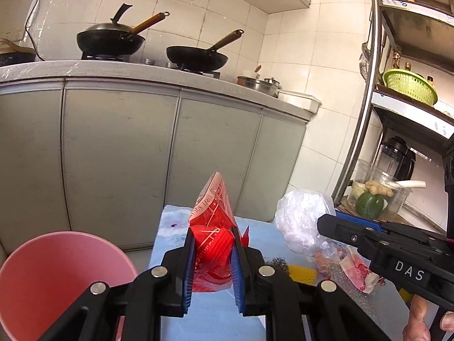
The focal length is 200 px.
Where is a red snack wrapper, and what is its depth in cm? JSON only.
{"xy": [212, 218], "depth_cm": 12.6}
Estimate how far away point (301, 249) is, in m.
0.170
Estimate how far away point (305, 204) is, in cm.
16.9
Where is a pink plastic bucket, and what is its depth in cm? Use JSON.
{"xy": [49, 270], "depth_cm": 24.2}
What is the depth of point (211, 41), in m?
1.124
